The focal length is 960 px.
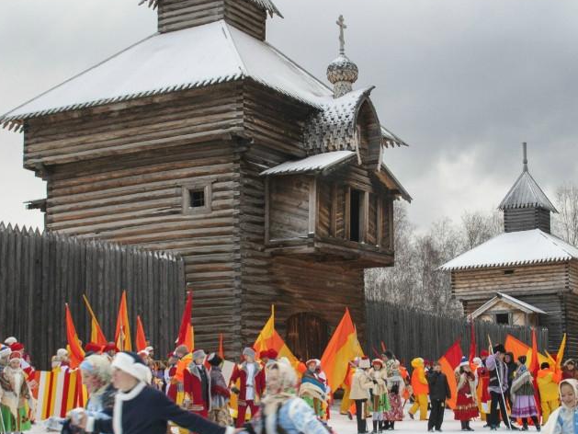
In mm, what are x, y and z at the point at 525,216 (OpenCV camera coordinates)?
(12881, -36, 51852)

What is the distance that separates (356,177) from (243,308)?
16.8 feet

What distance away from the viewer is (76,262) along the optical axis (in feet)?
70.3

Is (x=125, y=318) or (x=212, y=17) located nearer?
(x=125, y=318)

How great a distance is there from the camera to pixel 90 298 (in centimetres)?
2168

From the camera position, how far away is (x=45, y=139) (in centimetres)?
2794

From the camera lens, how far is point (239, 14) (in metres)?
29.7

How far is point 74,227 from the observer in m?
27.6

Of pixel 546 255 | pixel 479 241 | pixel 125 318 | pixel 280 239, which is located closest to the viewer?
pixel 125 318

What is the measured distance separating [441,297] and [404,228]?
4.94 metres

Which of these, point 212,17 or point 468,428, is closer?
point 468,428

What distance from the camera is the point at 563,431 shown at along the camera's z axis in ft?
25.3

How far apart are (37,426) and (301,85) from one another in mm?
12957

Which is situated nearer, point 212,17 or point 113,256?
point 113,256

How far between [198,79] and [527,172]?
3277 cm

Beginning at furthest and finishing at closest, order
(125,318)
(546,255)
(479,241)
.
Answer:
(479,241)
(546,255)
(125,318)

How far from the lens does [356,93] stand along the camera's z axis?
26857mm

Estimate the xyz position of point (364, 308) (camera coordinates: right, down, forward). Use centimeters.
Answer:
(229, 277, 2904)

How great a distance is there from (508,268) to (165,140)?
85.5 ft

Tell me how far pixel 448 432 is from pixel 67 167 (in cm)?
1398

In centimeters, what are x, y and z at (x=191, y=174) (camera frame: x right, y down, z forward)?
(-256, -112, 2565)

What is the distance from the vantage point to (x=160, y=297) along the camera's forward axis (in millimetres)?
23771

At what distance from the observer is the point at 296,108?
26728mm
